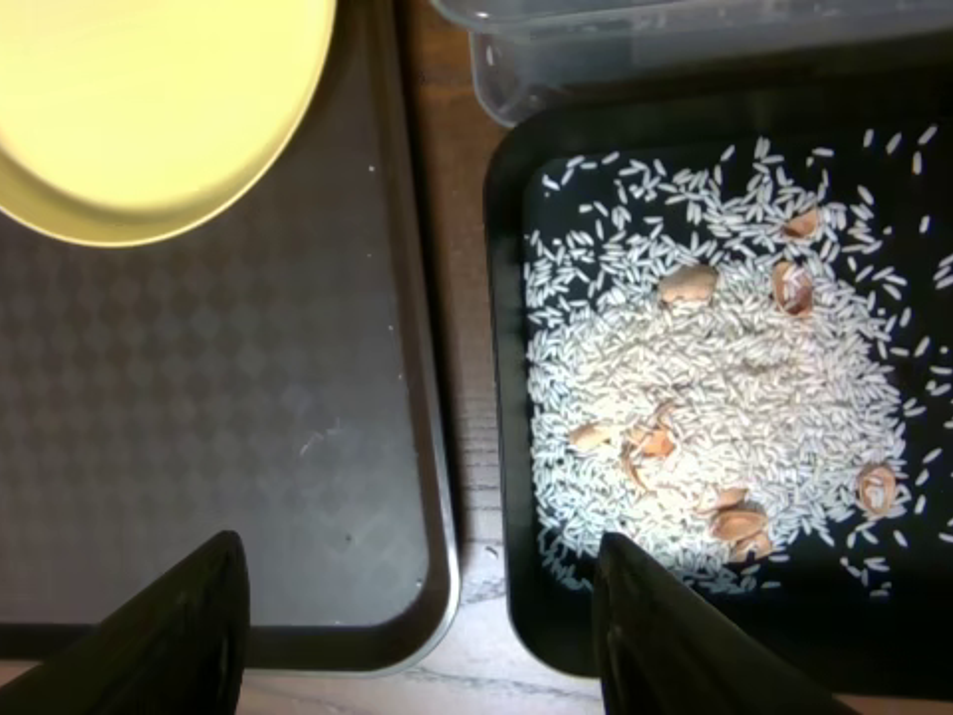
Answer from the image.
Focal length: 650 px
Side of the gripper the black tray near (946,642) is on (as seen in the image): right
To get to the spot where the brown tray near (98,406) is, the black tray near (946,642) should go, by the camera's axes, 33 cm left, 8 cm up and 6 cm forward.
